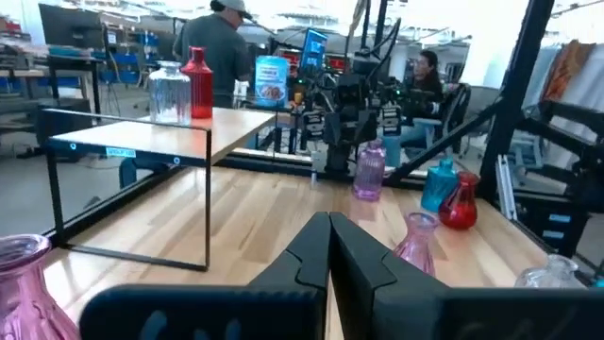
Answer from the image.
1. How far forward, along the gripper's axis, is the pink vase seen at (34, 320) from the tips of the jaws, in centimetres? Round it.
4 centimetres
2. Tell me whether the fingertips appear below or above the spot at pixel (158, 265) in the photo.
Above
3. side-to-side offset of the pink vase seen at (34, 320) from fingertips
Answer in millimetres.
Left by 164 millimetres
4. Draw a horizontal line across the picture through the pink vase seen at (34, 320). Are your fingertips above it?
Yes
